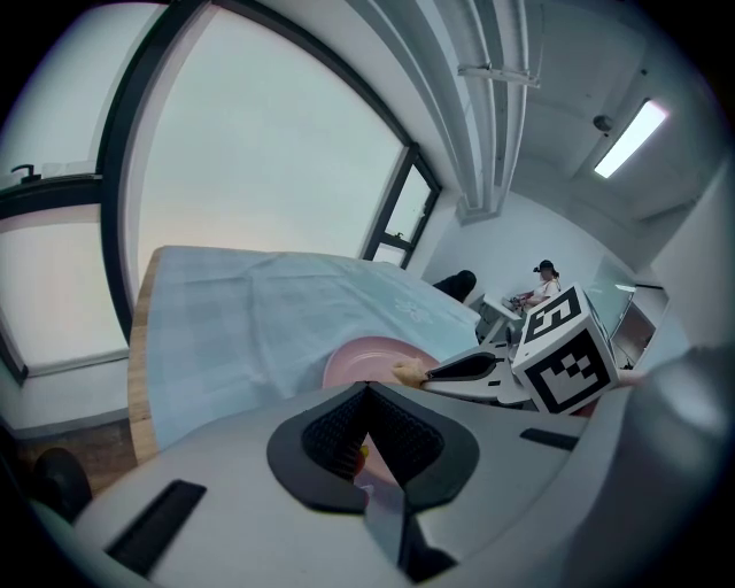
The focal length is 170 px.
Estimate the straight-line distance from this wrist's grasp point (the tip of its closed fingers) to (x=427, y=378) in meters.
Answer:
0.126

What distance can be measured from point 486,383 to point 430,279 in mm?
2521

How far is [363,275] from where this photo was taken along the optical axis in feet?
2.504

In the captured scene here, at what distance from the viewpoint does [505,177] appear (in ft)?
4.055

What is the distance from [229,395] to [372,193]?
147.5 centimetres

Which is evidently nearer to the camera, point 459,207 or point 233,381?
point 233,381

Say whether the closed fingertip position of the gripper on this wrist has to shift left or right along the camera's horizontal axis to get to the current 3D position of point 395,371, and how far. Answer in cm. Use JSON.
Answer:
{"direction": "right", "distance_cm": 2.8}

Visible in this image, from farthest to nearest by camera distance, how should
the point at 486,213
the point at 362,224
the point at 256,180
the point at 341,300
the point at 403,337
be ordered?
1. the point at 486,213
2. the point at 362,224
3. the point at 256,180
4. the point at 341,300
5. the point at 403,337

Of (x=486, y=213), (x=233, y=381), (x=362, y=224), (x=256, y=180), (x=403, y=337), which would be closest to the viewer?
(x=233, y=381)

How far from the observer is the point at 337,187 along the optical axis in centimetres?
103.4

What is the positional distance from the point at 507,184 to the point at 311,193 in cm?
191.3

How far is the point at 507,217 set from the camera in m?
2.079

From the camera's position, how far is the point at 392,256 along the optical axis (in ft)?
6.615

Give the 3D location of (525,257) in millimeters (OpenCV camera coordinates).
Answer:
(2344, -549, 2008)

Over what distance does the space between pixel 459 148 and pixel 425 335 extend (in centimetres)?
176.5

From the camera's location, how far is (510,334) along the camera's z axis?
140 millimetres

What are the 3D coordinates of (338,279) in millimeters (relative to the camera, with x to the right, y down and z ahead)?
(-99, -53, 591)

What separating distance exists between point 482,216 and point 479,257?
2.167ft

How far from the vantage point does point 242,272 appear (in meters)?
0.386

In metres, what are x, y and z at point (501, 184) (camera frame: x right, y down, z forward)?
(1.528, -1.261, 1.478)

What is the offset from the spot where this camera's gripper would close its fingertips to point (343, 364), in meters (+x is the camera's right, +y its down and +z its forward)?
(-0.042, 0.051, 0.136)

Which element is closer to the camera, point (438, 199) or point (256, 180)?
point (256, 180)

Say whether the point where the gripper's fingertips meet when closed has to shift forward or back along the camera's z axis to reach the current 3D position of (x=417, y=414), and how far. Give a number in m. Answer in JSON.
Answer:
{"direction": "back", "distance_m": 0.043}

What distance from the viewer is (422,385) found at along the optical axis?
0.195 metres

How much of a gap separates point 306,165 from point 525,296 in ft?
8.875

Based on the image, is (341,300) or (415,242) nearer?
(341,300)

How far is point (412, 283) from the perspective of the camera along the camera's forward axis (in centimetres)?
100.4
